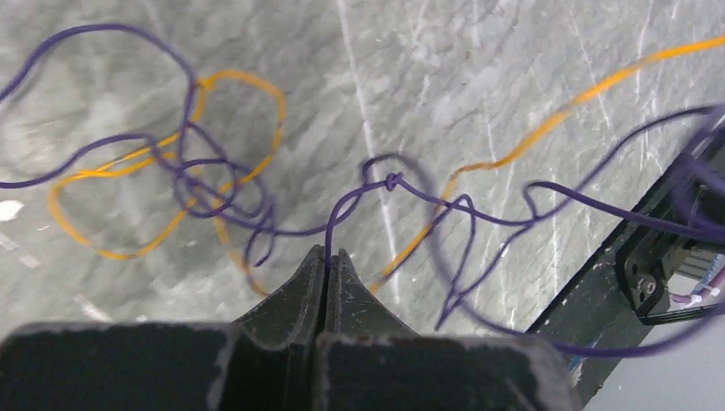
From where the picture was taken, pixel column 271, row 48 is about 16.1 cm away.
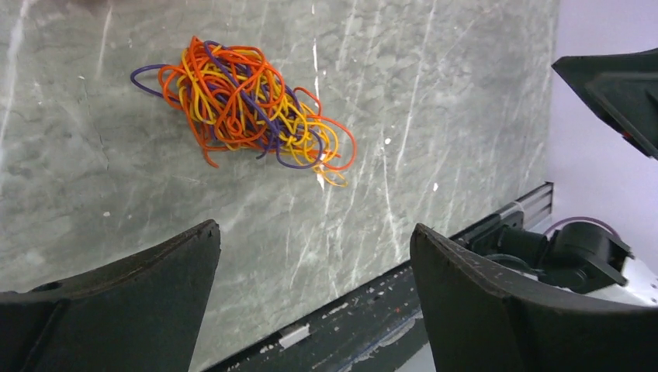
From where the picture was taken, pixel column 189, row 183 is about 20.1 cm away.
